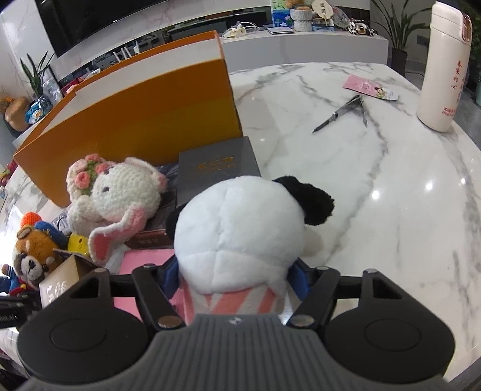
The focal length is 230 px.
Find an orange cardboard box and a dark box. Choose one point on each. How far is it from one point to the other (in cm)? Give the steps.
Orange cardboard box: pixel (164, 102), depth ≈ 18.0 cm
Dark box: pixel (209, 164), depth ≈ 20.1 cm
Difference across the image ≈ 6.8 cm
Depth difference = 20.1 - 18.0 = 2.1 cm
Total distance = sqrt(difference across the image^2 + depth difference^2) = sqrt(6.8^2 + 2.1^2) = 7.1 cm
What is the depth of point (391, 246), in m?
0.154
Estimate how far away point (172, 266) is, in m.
0.108
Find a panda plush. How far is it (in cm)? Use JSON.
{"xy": [237, 236], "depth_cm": 10.0}
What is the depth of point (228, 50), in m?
1.136
